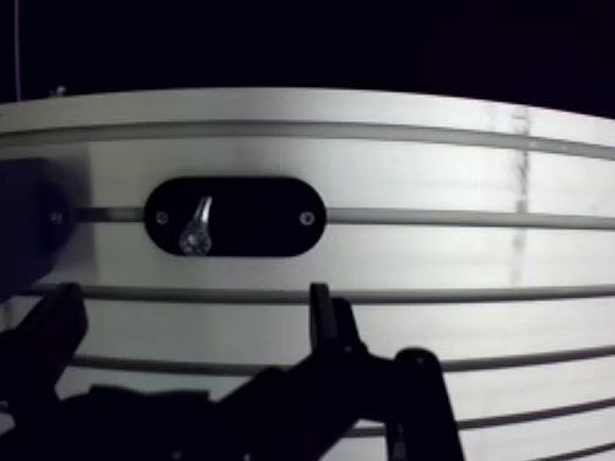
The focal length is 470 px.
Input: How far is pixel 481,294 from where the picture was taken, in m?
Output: 0.296 metres.
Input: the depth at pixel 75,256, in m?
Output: 0.271 metres.
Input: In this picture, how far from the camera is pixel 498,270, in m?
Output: 0.289 metres.
